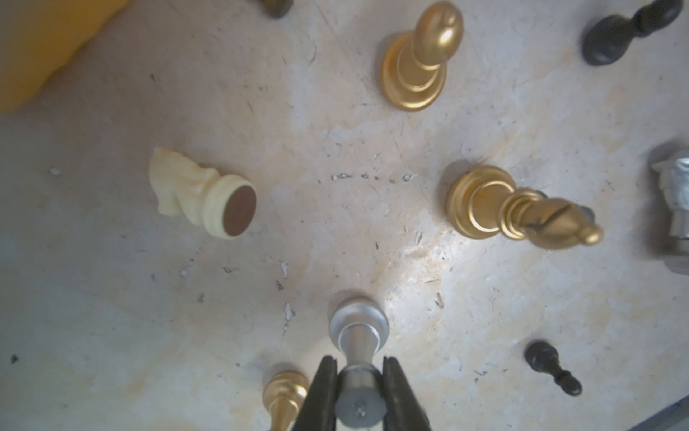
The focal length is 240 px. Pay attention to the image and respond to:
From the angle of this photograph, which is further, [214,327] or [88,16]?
[214,327]

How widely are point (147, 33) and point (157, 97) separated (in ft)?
0.065

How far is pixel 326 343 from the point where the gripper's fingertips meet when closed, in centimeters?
3.0

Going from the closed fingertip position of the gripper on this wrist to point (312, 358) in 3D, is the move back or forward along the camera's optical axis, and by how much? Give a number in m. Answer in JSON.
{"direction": "forward", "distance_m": 0.028}

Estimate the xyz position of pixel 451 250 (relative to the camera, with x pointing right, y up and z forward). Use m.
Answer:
(0.047, -0.011, 0.112)

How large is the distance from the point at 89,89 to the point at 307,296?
0.115m

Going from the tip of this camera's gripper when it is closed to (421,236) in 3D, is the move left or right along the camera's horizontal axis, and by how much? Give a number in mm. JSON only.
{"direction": "right", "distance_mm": 32}

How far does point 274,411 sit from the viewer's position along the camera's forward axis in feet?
0.389

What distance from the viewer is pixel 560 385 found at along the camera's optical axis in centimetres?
11.4

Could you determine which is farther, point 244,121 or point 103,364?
point 103,364

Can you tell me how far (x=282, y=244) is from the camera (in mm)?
109

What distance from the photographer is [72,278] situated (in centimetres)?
11.1

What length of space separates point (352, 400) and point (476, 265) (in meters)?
0.079

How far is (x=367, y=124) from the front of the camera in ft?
0.322

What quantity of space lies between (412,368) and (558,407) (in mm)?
91

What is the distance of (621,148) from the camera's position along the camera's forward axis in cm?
10.4

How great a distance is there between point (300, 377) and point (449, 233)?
100 mm

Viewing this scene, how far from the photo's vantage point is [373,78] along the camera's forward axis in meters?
0.094

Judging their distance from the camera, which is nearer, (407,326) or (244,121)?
(244,121)

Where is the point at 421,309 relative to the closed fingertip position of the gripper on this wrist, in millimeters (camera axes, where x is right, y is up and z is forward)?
(34, 12, 24)

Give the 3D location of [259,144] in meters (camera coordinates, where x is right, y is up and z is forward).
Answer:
(-0.038, 0.031, 0.099)

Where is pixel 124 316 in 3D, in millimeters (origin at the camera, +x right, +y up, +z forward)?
(-109, -41, 116)

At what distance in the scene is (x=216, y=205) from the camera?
0.087m

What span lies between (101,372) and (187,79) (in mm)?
142

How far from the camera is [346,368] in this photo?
83mm
